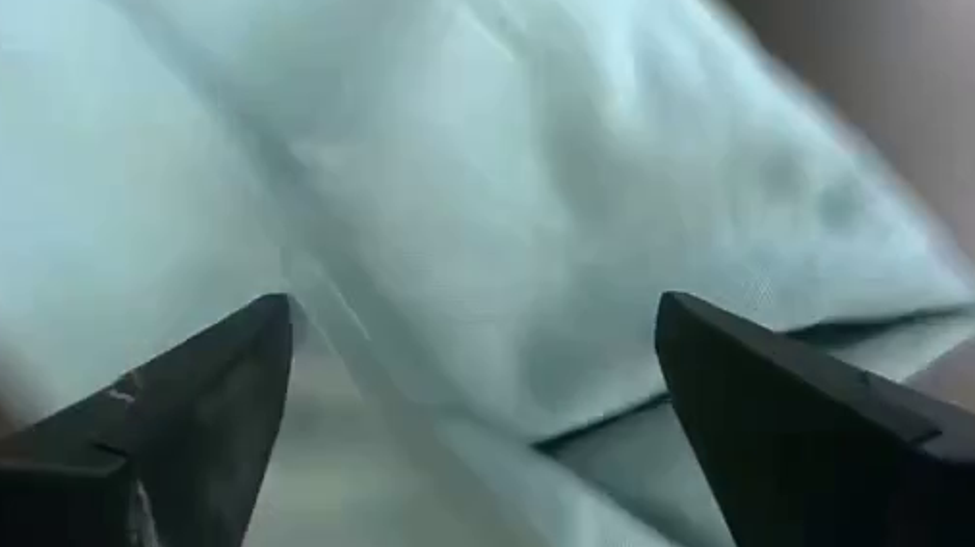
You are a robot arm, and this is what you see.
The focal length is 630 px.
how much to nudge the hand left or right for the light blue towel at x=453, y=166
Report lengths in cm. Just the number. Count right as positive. -0.6
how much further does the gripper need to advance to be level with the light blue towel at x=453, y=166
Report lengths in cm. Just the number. 4.7
